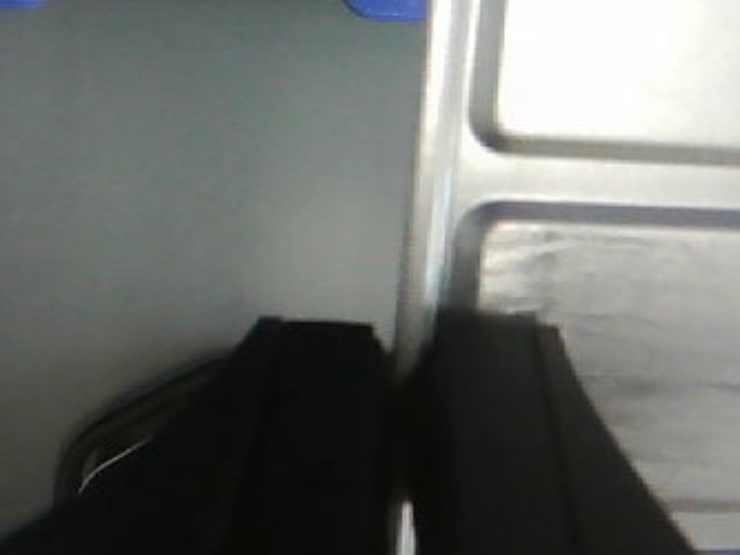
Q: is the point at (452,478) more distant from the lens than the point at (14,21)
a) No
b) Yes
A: a
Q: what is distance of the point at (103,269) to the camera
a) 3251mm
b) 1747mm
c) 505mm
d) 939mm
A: d
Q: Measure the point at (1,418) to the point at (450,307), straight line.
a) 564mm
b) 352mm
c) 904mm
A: c
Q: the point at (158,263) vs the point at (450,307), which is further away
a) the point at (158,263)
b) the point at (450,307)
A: a
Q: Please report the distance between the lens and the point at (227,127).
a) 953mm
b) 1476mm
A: a
